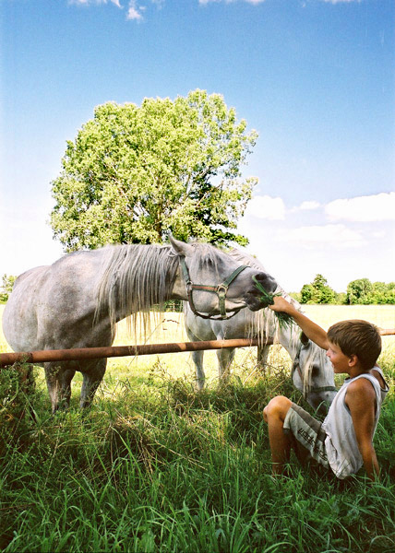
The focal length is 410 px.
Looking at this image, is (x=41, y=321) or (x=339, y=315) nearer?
(x=41, y=321)

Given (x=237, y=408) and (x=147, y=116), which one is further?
(x=147, y=116)

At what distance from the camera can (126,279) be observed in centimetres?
326

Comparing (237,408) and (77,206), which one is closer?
(237,408)

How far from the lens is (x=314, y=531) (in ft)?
5.99

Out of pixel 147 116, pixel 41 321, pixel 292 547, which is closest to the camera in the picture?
pixel 292 547

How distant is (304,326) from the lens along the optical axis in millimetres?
2980

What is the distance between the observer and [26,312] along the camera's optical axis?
3781mm

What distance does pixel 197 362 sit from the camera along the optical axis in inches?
245

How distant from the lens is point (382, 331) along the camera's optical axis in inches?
182

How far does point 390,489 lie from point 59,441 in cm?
183

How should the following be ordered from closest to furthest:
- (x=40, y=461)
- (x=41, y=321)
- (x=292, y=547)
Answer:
(x=292, y=547) < (x=40, y=461) < (x=41, y=321)

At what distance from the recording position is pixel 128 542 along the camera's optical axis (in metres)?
1.72

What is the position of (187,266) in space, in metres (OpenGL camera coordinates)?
(-0.08, 0.08, -3.28)

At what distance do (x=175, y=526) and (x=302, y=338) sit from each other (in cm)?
196

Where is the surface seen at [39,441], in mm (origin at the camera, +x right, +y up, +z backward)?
(-883, -919, -2307)

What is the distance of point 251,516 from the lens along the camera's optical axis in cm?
191

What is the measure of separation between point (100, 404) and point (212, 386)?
1.24 meters

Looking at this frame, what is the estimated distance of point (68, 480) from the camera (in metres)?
2.18

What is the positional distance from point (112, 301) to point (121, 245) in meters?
0.61

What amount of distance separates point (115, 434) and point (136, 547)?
993 mm

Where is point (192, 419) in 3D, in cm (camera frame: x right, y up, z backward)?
(-4, -103, -297)

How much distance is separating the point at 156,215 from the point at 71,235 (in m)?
5.29
